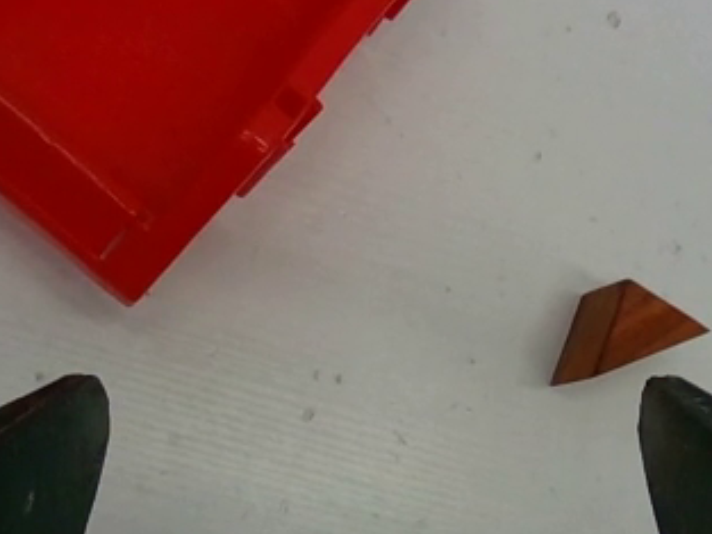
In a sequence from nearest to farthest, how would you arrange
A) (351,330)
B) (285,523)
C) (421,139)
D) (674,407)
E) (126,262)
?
(674,407) → (126,262) → (285,523) → (351,330) → (421,139)

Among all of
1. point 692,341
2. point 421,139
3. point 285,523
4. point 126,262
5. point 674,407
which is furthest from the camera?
point 692,341

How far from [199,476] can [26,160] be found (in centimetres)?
10.7

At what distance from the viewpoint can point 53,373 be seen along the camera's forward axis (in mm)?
270

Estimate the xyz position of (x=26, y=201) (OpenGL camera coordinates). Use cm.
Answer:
(-9.0, 1.8, -25.0)

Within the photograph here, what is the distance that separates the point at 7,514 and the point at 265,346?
0.592 ft

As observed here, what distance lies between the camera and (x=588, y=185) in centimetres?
36.2

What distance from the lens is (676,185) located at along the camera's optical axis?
1.248ft

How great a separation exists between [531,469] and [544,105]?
14.8 cm

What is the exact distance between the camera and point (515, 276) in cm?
33.9

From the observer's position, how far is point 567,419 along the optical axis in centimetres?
33.2

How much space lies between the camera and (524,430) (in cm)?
32.4

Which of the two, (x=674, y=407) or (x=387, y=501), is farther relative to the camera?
(x=387, y=501)

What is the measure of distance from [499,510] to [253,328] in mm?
109

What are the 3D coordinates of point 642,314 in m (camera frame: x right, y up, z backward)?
(0.106, -0.018, -0.321)

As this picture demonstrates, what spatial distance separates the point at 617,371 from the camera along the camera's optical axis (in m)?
0.346

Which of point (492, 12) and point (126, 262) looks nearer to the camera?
point (126, 262)

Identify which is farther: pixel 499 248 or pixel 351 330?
pixel 499 248

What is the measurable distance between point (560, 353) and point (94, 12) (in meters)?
0.206

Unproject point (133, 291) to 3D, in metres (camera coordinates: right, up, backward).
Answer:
(-0.062, -0.007, -0.253)

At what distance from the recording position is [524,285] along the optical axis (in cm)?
33.9

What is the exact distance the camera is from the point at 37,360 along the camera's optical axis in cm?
27.0

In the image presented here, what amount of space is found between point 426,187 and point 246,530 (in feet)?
0.457
